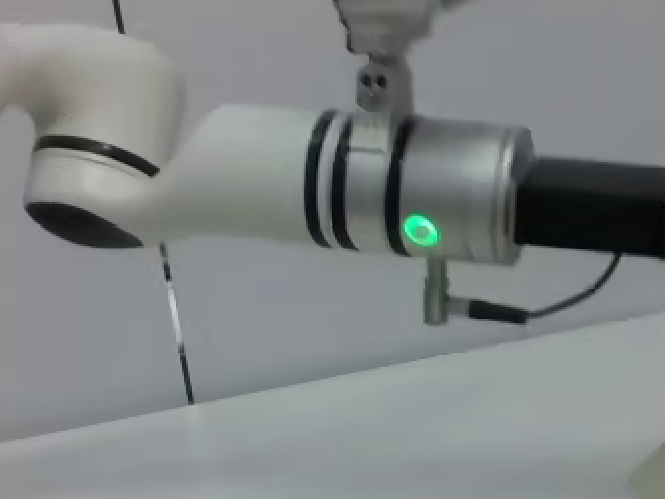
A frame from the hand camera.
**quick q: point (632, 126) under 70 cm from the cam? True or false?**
false

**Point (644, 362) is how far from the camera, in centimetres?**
The distance between the camera and point (644, 362) comes out to 83.4 cm.

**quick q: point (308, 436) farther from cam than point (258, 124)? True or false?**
true

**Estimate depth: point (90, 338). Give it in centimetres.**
The camera sees point (90, 338) at a depth of 87.4 cm.

